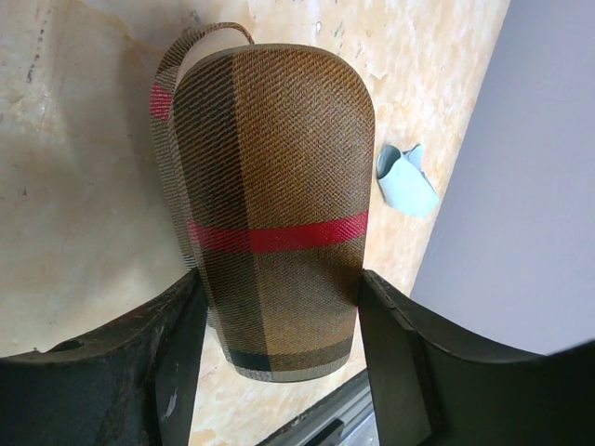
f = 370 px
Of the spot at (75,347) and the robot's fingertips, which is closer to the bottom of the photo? the spot at (75,347)
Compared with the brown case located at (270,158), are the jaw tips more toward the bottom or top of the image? bottom
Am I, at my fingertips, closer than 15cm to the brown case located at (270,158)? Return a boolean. true
